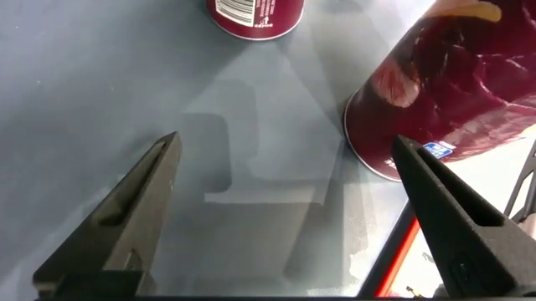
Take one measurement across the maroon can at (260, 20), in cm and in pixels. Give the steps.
Physical span ≈ 5.6 cm
Opposite edges: (213, 20), (299, 20)
Span in pixels = 299 - 213 = 86 px
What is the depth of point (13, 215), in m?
0.13
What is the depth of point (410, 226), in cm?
15.0
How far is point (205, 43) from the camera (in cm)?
17.7
